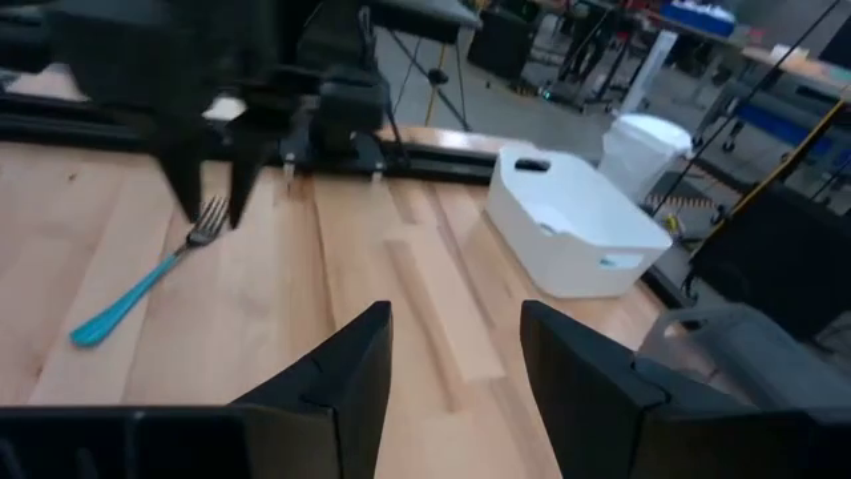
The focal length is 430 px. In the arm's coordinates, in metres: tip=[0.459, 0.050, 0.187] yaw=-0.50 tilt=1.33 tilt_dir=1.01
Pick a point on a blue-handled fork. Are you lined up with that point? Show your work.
Blue-handled fork: at (140, 289)
Going straight down, the gripper lands: below the picture
Gap right in the picture ≈ -0.183 m
Gap up in the picture ≈ 0.167 m
Picture right, in the arm's axes = (cos(yaw), sin(yaw)) = (cos(-0.50), sin(-0.50)) = (0.878, -0.479)
Picture up, in the arm's axes = (-sin(yaw), cos(yaw)) = (0.479, 0.878)
Move = gap right × picture right + gap up × picture up = -0.183 × (0.878, -0.479) + 0.167 × (0.479, 0.878) = (-0.081, 0.234) m
Goal = tip + move = (0.459, 0.050) + (-0.081, 0.234) = (0.378, 0.284) m
Distance to move = √((-0.081)² + 0.234²) = 0.248 m
Lined up (within 0.02 m)? 0.248 ≥ 0.02, so no
